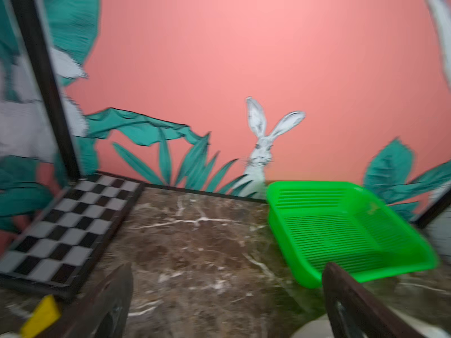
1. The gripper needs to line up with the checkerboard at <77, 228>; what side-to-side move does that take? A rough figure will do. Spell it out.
Left: thirty-one centimetres
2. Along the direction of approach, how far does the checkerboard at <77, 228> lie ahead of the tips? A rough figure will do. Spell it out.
Twenty-three centimetres
